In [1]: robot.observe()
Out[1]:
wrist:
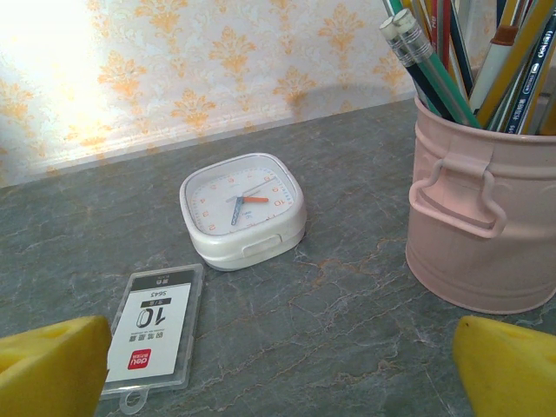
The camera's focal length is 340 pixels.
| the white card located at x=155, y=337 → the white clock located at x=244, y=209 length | 106 millimetres |
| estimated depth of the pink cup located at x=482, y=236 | 164 millimetres |
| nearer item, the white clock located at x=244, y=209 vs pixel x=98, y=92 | the white clock located at x=244, y=209 |
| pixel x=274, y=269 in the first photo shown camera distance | 252 millimetres |
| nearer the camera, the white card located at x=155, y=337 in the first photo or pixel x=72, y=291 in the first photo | the white card located at x=155, y=337 in the first photo |
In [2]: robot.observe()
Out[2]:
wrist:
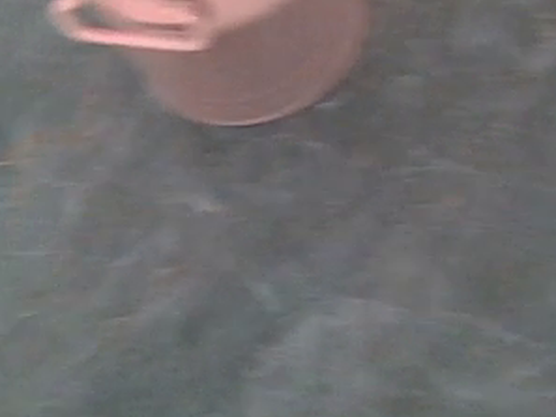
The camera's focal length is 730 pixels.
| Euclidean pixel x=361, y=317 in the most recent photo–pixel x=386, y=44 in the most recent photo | 103 millimetres |
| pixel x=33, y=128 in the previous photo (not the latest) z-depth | 441 millimetres |
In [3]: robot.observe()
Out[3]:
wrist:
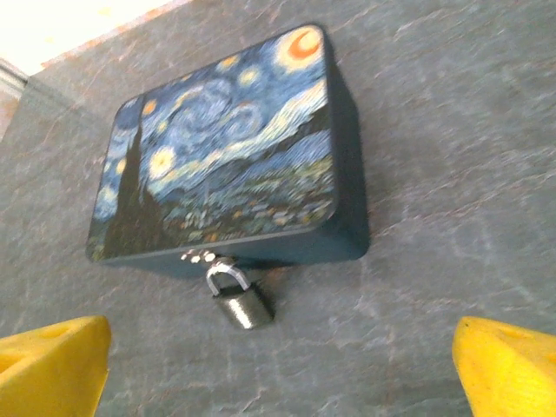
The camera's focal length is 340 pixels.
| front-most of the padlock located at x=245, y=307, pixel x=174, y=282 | the padlock located at x=245, y=307 |
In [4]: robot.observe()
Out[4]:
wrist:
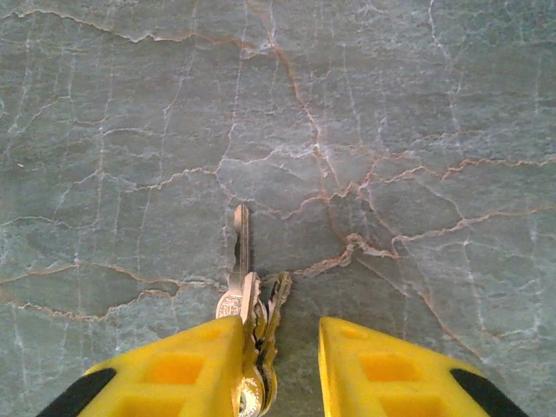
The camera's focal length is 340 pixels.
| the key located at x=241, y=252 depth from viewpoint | 101 millimetres |
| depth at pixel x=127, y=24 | 115 millimetres |
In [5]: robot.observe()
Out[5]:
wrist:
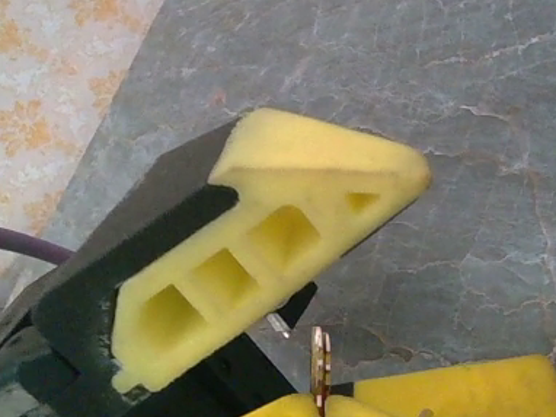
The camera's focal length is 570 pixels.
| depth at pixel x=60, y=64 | 561 millimetres |
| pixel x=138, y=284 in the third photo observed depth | 293 millimetres |
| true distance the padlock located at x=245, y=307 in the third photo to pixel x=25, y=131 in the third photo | 518 millimetres |
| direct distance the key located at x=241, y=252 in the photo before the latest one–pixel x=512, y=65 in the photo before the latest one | 91 millimetres |
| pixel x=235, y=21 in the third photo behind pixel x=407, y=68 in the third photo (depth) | 121 millimetres |
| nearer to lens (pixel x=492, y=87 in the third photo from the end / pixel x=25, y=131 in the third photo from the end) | pixel x=492, y=87 in the third photo from the end |
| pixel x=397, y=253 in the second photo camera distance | 244 millimetres |
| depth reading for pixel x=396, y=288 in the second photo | 240 millimetres |
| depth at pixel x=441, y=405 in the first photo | 164 millimetres |
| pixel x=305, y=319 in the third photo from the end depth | 213 millimetres |
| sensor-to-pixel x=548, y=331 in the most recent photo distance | 172 millimetres |
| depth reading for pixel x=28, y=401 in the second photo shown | 254 millimetres |
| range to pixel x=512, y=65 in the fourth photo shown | 91 millimetres |
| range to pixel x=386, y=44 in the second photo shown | 272 millimetres |
